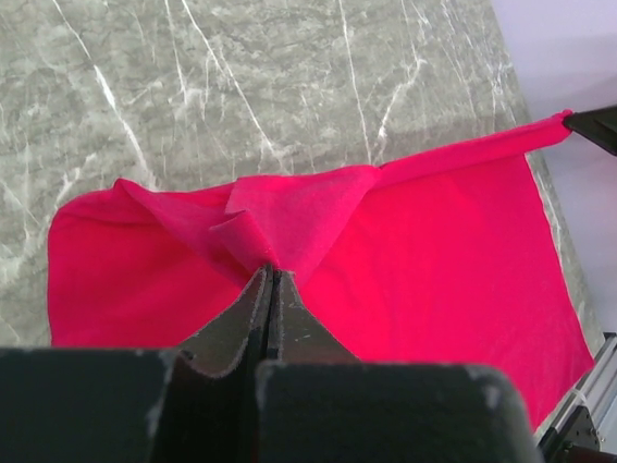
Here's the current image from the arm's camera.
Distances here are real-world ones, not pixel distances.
From point (158, 329) to point (36, 401) it is 27.3 centimetres.
Judging by eye, point (158, 329) is 28.6 centimetres from the camera.
Taking point (15, 287) as the reference, point (447, 116) is farther away by 30.6 centimetres.
The distance between the camera and point (508, 179) comes out to 61.2 centimetres.
